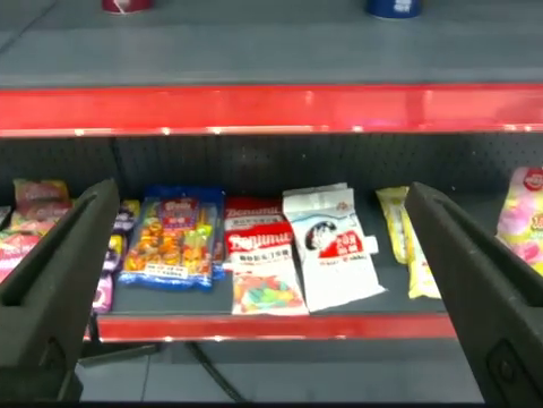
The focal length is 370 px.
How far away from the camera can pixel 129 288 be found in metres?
0.620

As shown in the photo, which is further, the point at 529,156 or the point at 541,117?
the point at 529,156

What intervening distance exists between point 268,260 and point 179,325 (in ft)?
0.614

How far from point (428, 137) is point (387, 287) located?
304 mm

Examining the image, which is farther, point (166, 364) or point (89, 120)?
point (166, 364)

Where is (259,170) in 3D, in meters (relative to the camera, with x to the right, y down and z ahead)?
(-0.025, -0.068, 0.770)

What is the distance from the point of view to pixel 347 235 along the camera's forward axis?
2.252 feet

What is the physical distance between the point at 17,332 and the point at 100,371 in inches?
39.37

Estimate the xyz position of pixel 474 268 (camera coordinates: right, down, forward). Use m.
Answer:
(0.048, 0.015, 0.093)

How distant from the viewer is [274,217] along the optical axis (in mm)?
718

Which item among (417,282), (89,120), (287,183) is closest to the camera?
(89,120)

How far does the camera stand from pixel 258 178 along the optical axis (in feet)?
2.570

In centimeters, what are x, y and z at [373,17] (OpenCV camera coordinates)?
(11.7, -21.5, 44.3)

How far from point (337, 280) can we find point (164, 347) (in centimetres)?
55.2

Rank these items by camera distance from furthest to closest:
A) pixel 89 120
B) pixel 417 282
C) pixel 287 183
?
pixel 287 183 > pixel 417 282 > pixel 89 120

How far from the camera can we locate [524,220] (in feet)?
2.093

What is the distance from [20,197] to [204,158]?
411 millimetres

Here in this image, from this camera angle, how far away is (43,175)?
0.747 metres

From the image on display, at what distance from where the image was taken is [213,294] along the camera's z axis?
2.060ft

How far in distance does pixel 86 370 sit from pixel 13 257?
42.3 centimetres

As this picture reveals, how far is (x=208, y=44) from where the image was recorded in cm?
37.8

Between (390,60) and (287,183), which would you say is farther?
(287,183)

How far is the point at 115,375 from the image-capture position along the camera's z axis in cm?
89.0
